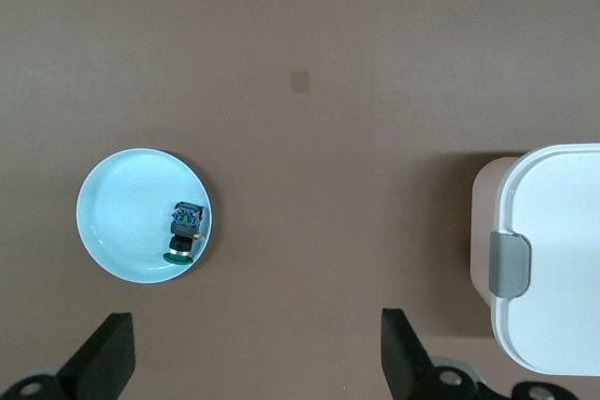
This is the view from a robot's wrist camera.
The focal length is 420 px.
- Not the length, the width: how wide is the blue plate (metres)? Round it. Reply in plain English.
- About 0.18 m, judging by the image.
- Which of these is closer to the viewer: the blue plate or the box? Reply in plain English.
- The nearer one is the box.
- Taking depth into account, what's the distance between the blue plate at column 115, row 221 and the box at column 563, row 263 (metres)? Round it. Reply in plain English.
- ~0.54 m
